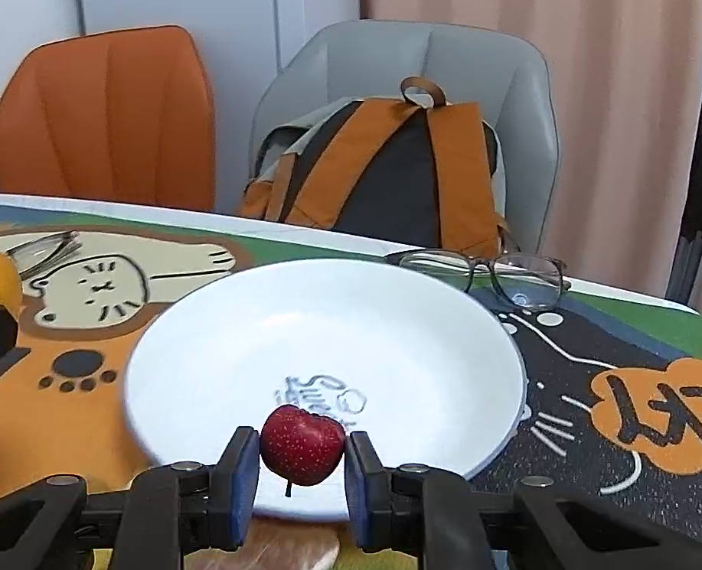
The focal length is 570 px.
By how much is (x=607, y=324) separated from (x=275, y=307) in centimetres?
24.0

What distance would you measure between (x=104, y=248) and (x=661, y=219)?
138.6cm

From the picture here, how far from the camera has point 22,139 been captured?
98.5 cm

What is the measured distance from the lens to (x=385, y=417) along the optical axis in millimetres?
300

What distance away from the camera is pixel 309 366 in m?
0.335

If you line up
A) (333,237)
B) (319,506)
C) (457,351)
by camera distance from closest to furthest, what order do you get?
(319,506)
(457,351)
(333,237)

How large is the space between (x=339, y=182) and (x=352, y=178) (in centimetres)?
1.7

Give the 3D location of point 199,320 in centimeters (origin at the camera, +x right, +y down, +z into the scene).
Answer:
(-9.0, 2.1, 33.3)

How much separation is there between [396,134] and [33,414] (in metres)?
0.585

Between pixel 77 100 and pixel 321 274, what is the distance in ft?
3.035

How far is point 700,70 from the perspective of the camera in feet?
3.749

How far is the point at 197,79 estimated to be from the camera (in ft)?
3.283

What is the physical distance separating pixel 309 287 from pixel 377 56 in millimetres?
600

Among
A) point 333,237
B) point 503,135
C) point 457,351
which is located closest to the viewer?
point 457,351

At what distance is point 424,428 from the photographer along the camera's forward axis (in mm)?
291

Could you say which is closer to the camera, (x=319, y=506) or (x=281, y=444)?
(x=281, y=444)

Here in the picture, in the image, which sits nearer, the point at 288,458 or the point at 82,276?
the point at 288,458

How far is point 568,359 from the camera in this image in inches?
13.97

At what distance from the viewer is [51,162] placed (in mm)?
1035

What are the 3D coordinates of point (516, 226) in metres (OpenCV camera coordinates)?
(0.215, -0.077, 0.720)

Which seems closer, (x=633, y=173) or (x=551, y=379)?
(x=551, y=379)

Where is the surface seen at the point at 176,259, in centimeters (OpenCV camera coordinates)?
(-14.6, -2.2, 46.5)

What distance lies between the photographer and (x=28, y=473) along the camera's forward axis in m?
0.258
